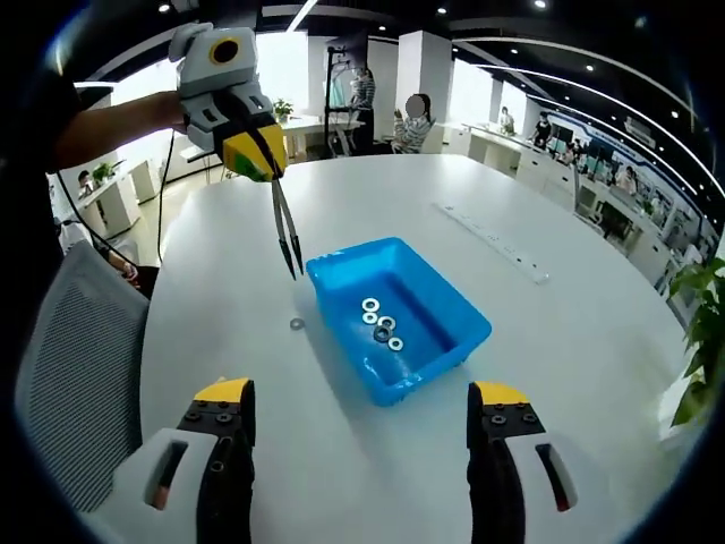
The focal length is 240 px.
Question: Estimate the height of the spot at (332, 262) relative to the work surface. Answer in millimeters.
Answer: 44 mm

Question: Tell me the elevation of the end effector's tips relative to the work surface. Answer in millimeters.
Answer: 81 mm

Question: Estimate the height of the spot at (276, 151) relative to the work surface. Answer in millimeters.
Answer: 177 mm

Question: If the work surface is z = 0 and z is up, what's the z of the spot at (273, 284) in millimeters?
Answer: 0 mm

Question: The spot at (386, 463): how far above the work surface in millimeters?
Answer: 0 mm

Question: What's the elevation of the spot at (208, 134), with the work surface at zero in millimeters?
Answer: 201 mm

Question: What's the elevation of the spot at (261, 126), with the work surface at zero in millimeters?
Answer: 197 mm

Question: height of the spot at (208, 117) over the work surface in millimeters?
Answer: 215 mm

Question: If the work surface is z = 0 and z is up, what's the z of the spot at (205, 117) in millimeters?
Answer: 216 mm

